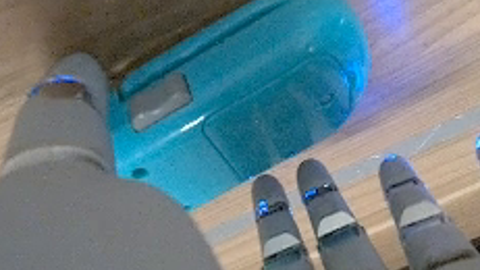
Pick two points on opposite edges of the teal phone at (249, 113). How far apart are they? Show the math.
Physical size: about 4.7 cm
Edges: (202, 30), (278, 163)
Size in pixels = sqrt((278 - 202)^2 + (163 - 30)^2) = 153 px
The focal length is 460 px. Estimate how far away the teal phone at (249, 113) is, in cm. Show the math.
Depth = focal length * physical size / size in pixels = 460 * 4.7 / 153 = 14.1 cm
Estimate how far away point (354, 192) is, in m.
0.278
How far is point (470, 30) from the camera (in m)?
0.189
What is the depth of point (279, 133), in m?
0.148
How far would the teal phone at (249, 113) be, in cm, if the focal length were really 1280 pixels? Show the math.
Depth = focal length * physical size / size in pixels = 1280 * 4.7 / 153 = 39.3 cm
